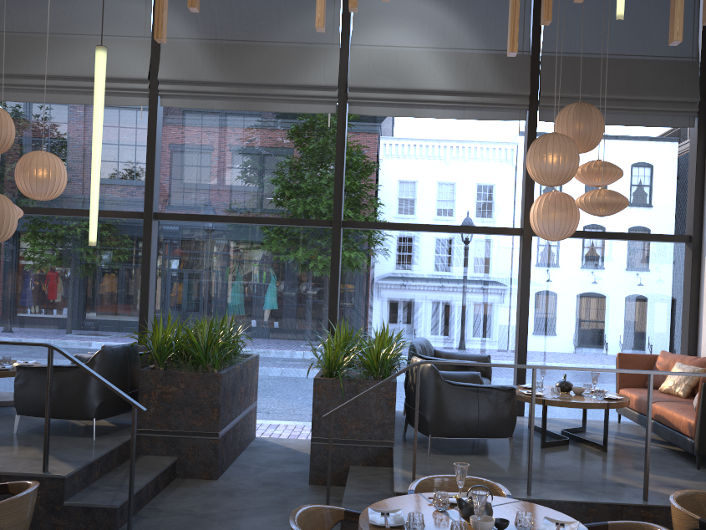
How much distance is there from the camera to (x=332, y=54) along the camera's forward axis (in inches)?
320

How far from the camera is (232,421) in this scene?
22.2 feet

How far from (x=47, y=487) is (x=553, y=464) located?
3678mm

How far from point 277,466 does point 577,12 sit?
5693 mm

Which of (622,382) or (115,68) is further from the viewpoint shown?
(115,68)

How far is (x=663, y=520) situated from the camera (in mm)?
4695

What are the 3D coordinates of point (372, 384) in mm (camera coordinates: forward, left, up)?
(6183, -161, -1006)

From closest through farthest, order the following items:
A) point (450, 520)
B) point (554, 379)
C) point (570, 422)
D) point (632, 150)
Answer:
point (450, 520), point (570, 422), point (554, 379), point (632, 150)

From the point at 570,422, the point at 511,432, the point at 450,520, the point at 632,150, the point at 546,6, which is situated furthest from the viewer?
the point at 632,150

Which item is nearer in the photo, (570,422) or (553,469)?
(553,469)

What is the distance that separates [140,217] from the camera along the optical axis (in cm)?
822

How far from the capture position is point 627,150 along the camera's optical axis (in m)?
24.9

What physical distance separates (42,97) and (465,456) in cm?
600

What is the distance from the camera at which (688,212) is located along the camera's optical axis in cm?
803

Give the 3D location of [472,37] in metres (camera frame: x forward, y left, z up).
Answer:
(8.08, -1.30, 2.47)

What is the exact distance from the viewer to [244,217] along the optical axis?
26.8 ft

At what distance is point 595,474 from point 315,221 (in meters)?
4.03

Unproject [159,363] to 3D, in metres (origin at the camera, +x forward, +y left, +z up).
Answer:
(6.13, 1.59, -0.81)

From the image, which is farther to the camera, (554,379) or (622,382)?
(554,379)

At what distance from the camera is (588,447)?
6408mm

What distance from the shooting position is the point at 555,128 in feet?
23.0

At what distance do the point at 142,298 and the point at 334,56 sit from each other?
132 inches

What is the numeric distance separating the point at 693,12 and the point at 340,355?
212 inches
